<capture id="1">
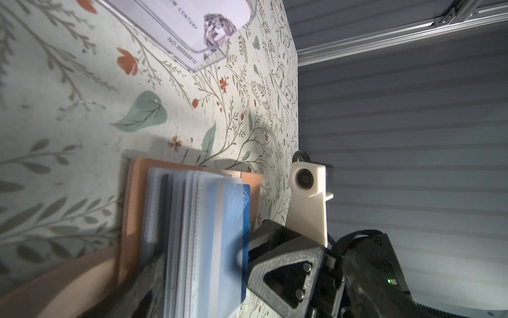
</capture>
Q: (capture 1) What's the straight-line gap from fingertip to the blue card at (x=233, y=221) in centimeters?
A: 4 centimeters
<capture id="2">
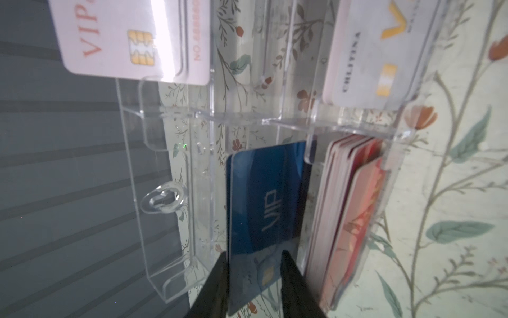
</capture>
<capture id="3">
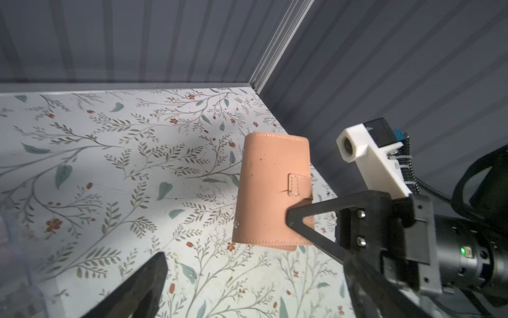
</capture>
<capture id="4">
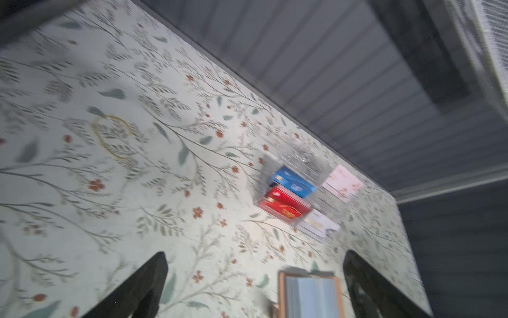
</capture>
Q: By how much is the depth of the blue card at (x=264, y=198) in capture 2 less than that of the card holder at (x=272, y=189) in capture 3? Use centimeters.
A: 9 centimeters
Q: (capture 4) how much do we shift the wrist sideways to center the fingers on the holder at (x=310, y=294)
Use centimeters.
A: 10 centimeters to the right
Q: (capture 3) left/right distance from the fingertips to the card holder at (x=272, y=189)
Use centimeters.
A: 2 centimeters to the right
